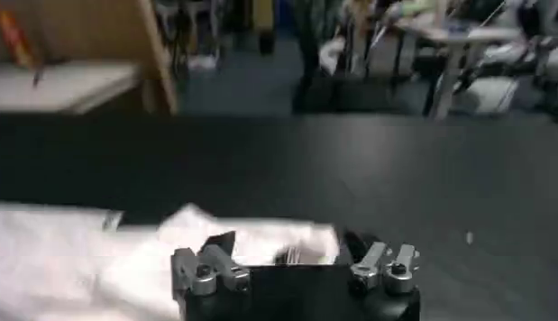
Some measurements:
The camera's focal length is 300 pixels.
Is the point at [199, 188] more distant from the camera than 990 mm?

No

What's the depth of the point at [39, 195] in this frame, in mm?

437 mm, roughly.

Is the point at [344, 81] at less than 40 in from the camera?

No

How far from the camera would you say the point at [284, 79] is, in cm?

394.5 cm from the camera.

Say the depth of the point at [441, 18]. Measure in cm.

180.4 cm.

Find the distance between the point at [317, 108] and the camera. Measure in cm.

Its depth is about 163.3 cm.

